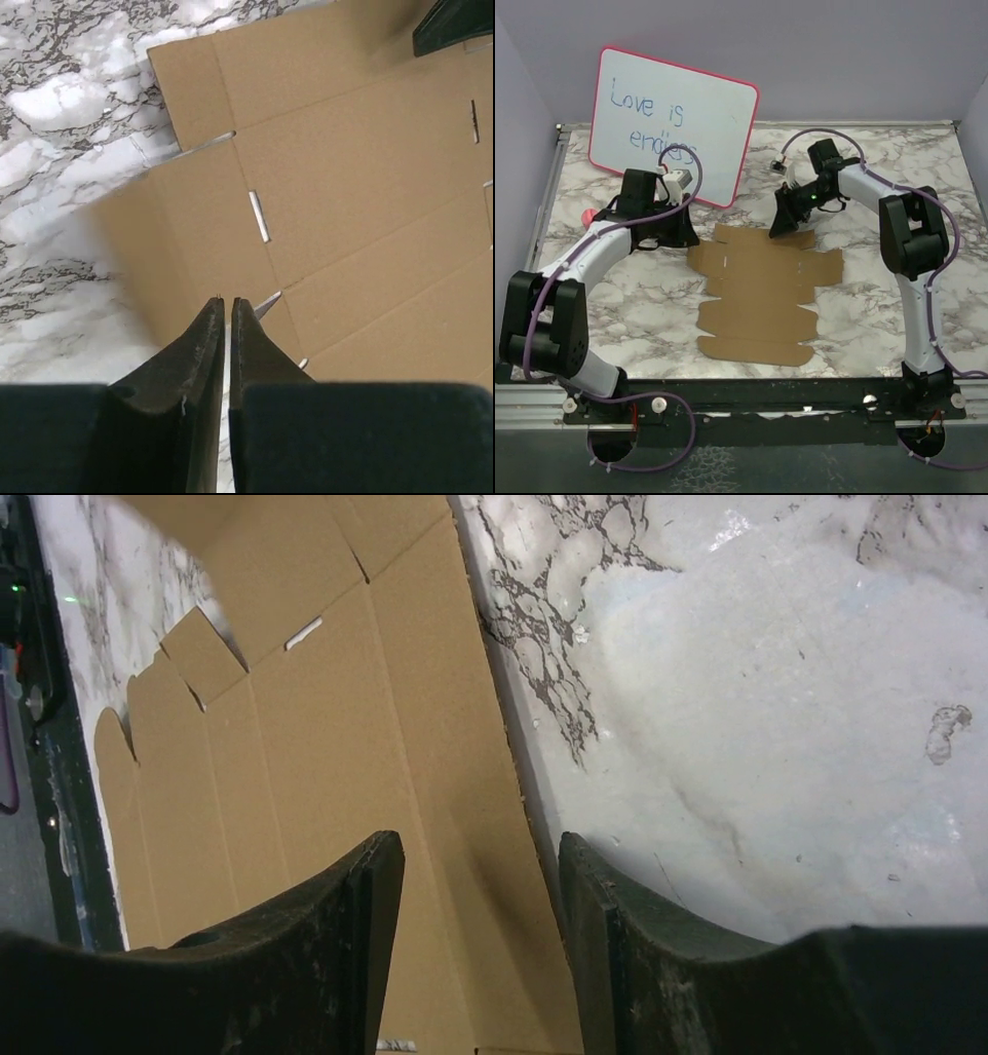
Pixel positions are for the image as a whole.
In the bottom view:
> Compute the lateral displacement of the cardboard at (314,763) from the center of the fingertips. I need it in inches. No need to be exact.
3 inches to the left
